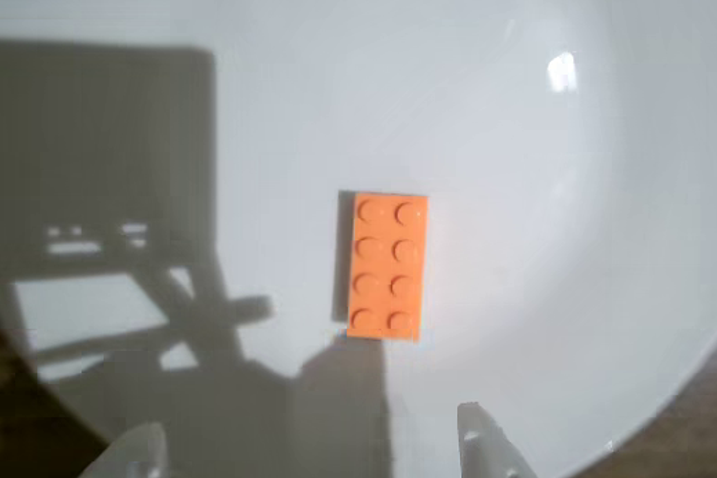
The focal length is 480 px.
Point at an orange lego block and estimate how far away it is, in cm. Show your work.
Pixel: (388, 264)
Edges: (382, 339), (392, 196)
Apparent size = sqrt((392 - 382)^2 + (339 - 196)^2) = 143 px
Real size ≈ 3.6 cm
Depth = focal length * real size / apparent size = 480 * 3.6 / 143 = 12.1 cm
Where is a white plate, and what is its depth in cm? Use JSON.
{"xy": [600, 148], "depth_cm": 12.6}
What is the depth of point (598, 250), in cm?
12.3
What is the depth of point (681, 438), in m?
0.135
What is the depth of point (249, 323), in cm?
12.4
